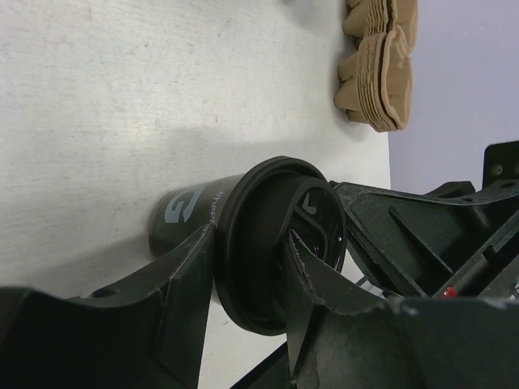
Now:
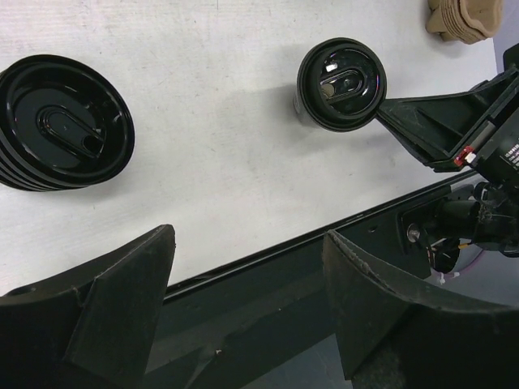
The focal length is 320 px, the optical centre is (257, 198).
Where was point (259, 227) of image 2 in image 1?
out of view
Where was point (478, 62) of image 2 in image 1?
[376, 149]
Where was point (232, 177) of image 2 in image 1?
out of view
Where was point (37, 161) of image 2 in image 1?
out of view
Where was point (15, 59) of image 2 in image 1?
out of view
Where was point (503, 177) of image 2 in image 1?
moved
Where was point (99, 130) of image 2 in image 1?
out of view
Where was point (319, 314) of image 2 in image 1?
out of view
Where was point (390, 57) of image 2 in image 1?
[294, 133]
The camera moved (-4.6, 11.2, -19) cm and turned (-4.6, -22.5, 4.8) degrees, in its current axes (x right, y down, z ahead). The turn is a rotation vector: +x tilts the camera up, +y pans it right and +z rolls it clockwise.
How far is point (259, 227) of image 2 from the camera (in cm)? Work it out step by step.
Same point in image 1: out of view, so can't triangulate
Depth by eye ≈ 38.7 cm
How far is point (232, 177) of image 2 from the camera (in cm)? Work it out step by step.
Same point in image 1: out of view, so can't triangulate
Depth by eye ≈ 36.9 cm
